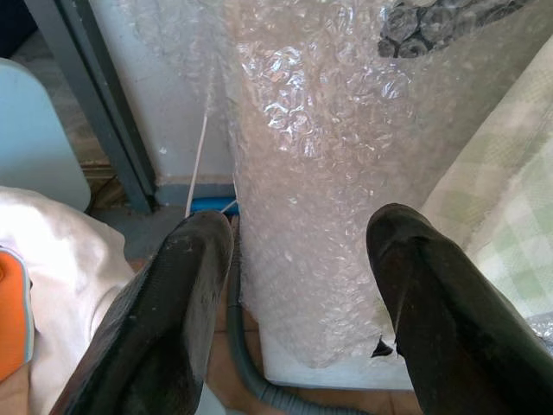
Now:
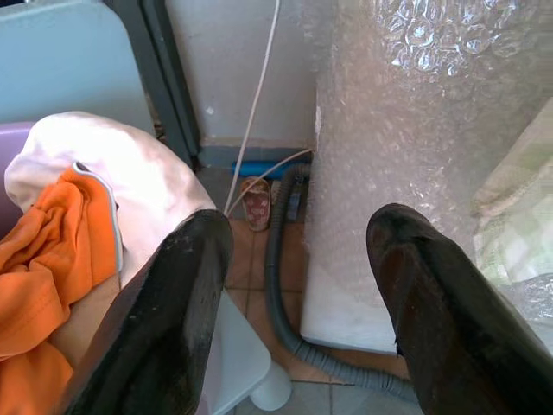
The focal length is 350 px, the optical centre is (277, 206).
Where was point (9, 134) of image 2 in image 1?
out of view
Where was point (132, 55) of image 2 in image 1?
[56, 116]
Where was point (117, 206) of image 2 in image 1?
[31, 284]
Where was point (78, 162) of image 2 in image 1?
out of view
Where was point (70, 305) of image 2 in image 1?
out of view
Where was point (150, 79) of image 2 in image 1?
[97, 123]
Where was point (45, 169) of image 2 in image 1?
out of view
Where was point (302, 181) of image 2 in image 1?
hidden
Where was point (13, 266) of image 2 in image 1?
out of view
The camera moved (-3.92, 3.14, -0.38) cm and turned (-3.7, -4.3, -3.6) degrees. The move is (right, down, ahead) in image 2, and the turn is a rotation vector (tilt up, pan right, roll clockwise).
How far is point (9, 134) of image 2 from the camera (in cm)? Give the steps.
Same point in image 1: out of view, so can't triangulate
Depth ≈ 29.2 cm
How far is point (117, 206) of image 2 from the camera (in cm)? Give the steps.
Same point in image 1: (31, 284)
Lens distortion: small
Without the rotation = (31, 284) rotated by (3.7, 4.3, 3.6) degrees = (67, 244)
Parallax in x = 67 − 117 = -50 px
Pixels from centre = 67 − 277 = -210 px
Depth = (focal length × move right − pixels from centre × move ahead) ÷ parallax = (350 × (-3.92) − (-210) × (-0.38)) ÷ (-50) = (-1372 − 79.8) ÷ (-50) = -1451.8 ÷ (-50) = 29.0 cm
